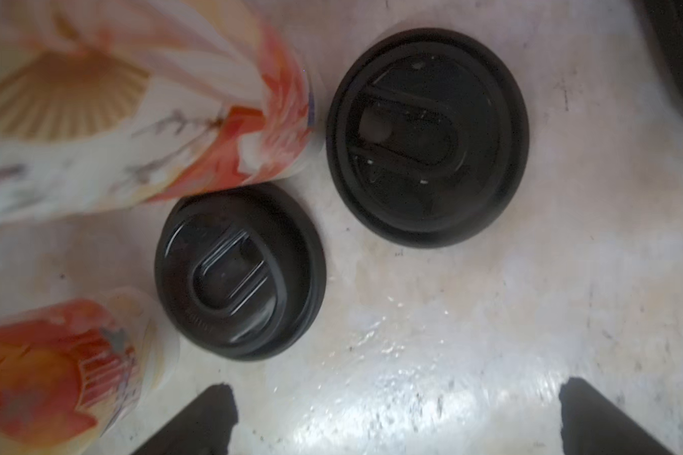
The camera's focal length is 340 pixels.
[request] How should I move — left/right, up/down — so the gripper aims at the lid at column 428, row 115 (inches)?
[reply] Right: 0.5 inches; up: 2.4 inches.
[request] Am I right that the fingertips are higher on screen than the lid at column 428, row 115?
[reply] No.
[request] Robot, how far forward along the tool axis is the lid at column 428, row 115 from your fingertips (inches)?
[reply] Approximately 3.2 inches.
